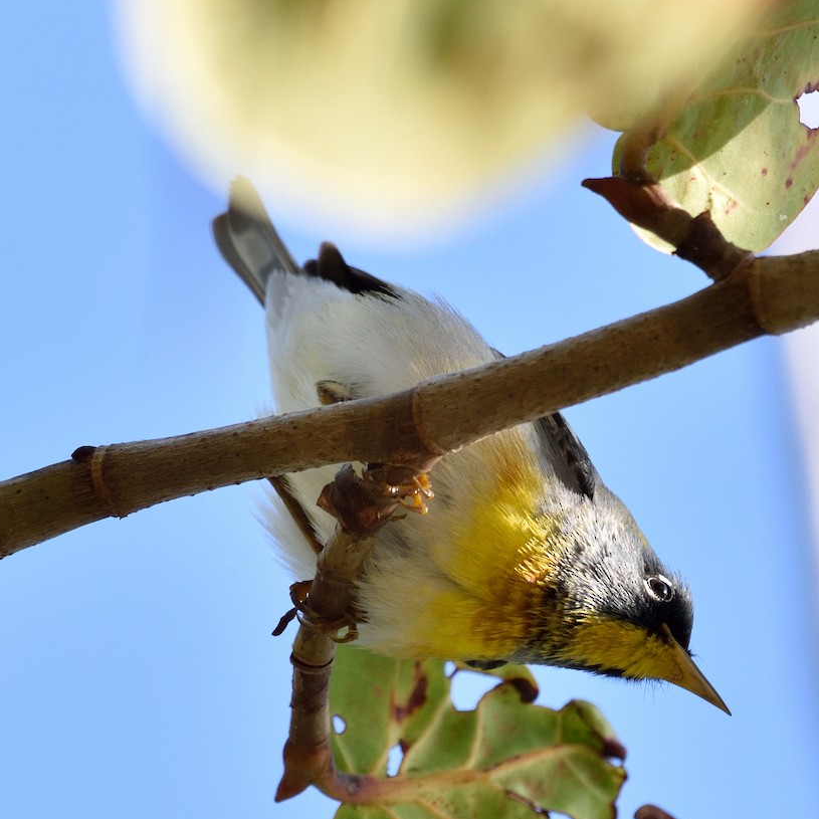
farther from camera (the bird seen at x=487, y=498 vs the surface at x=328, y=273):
The surface at x=328, y=273.
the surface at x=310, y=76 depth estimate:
5.2 inches.
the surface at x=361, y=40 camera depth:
5.2 inches.
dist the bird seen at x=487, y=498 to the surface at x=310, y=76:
2.5 inches.
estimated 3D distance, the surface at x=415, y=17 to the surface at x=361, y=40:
0.2 inches.
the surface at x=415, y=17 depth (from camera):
5.2 inches.
